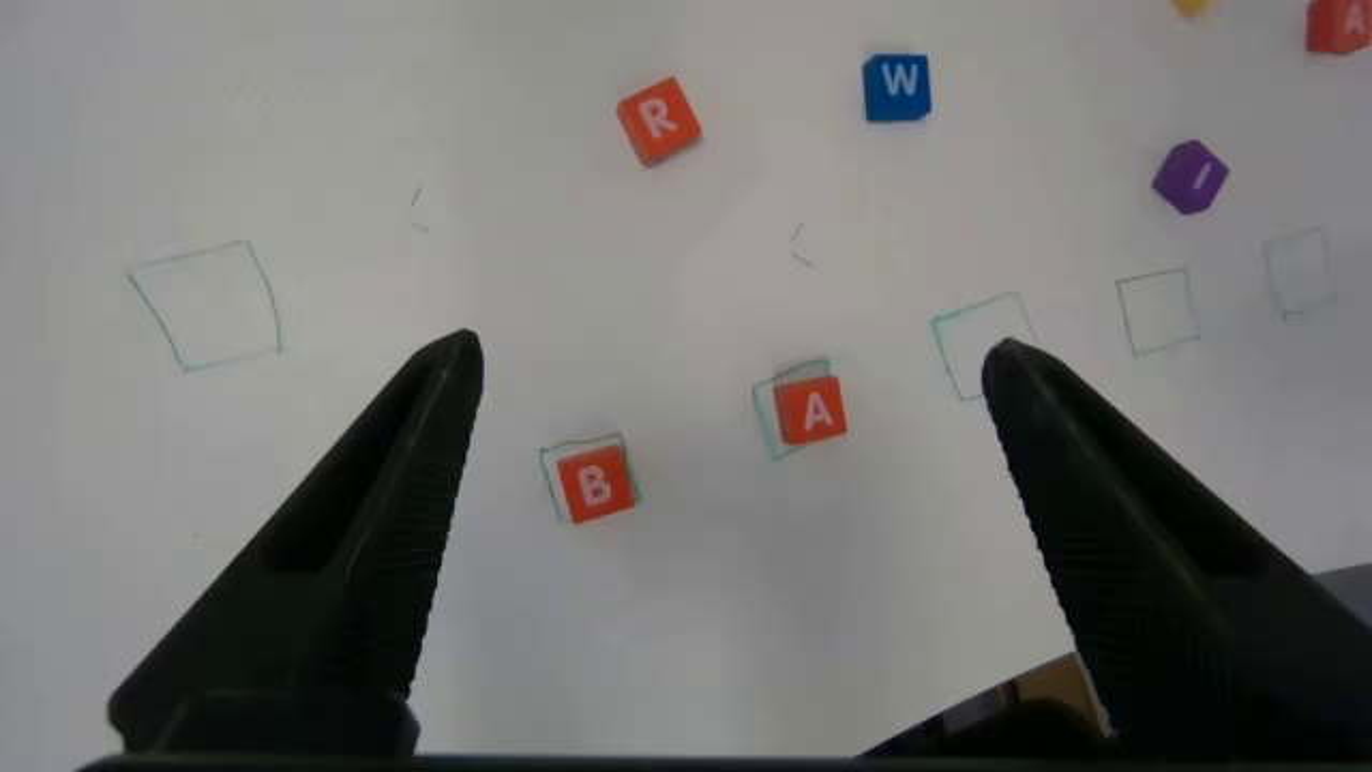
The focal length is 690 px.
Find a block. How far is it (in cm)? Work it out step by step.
Location: (659, 121)
Edge pixels: (628, 137), (690, 106)
Apparent size = √((690 − 628)² + (137 − 106)²) = 69 px
Actual size ≈ 3.2 cm
Depth = focal length × actual size ÷ apparent size = 690 × 3.2 ÷ 69 = 32.0 cm
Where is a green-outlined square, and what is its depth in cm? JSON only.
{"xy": [549, 453], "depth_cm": 33.0}
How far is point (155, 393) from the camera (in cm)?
29.4
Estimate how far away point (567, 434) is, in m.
0.33
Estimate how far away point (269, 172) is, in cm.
30.2
